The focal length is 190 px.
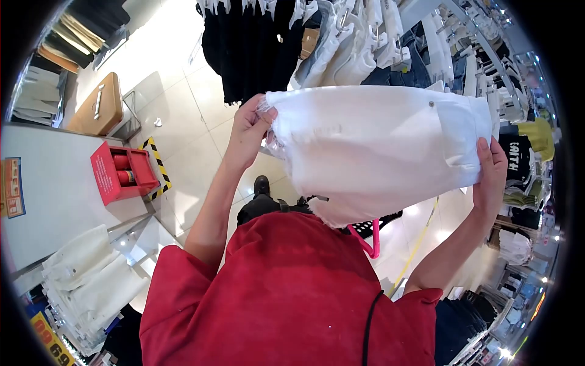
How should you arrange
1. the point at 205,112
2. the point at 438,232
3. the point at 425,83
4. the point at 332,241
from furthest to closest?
the point at 438,232 → the point at 205,112 → the point at 332,241 → the point at 425,83

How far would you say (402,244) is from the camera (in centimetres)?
156.1

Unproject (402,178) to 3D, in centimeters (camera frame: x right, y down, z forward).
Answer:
(16.4, -1.2, 21.6)

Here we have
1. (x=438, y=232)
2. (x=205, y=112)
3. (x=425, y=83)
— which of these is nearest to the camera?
(x=425, y=83)

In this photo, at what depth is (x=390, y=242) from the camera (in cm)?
152.1

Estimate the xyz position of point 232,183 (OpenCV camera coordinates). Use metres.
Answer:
(-0.084, -0.005, 0.310)

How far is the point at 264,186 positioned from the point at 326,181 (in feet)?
3.595

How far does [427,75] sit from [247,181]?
50.98 inches

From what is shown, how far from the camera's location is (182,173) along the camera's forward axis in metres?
1.381

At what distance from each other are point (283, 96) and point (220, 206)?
0.207m

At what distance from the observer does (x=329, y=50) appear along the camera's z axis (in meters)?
0.192

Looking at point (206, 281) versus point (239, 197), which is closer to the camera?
point (206, 281)

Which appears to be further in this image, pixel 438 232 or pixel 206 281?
pixel 438 232

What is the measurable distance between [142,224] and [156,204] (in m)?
0.246

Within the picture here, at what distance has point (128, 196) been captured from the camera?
97.0 centimetres

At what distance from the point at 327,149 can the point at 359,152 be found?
4.4 centimetres

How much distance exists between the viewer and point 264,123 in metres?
0.267

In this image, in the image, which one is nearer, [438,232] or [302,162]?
[302,162]

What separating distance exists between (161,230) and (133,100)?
4.260ft

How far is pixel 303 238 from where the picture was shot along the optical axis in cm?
36.4

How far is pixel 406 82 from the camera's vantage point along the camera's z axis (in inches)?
10.43

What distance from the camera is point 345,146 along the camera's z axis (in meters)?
0.230

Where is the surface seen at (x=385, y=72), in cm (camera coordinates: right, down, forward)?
(25.3, -28.0, 34.1)
